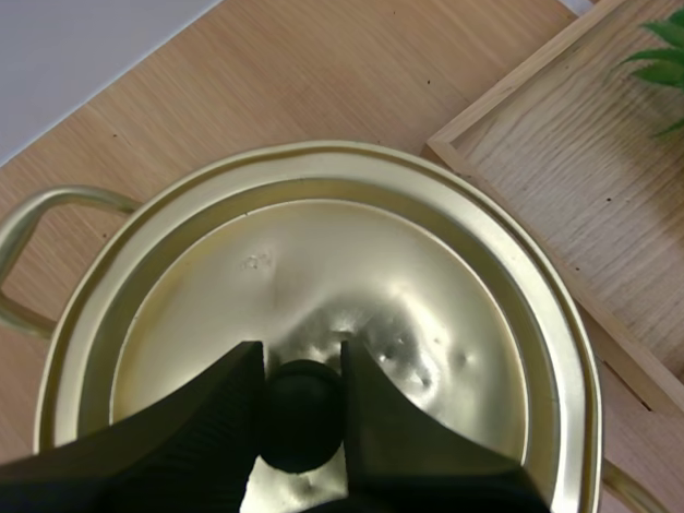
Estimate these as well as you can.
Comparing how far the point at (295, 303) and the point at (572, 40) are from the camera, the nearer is the point at (295, 303).
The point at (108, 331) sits 13.9 centimetres from the camera.
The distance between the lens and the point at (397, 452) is 6.3 centimetres.
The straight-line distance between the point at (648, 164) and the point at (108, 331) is 24.5 centimetres.
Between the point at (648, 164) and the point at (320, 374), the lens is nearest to the point at (320, 374).
